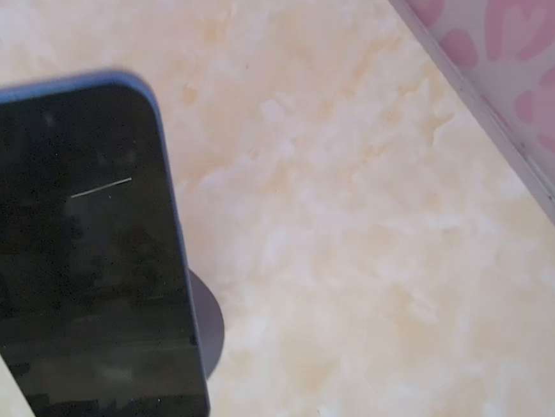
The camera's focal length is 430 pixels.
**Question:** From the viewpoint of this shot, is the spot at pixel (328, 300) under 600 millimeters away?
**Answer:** Yes.

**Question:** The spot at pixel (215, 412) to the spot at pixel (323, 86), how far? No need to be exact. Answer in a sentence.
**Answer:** The actual distance between the spot at pixel (215, 412) and the spot at pixel (323, 86) is close to 201 millimeters.

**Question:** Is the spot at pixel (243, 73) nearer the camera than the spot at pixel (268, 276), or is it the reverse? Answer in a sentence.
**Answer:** Weighing the spot at pixel (243, 73) against the spot at pixel (268, 276) for camera distance, the nearer is the spot at pixel (268, 276).

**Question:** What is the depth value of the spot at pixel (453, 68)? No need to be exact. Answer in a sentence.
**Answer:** Measured from the camera, the spot at pixel (453, 68) is 380 millimeters away.

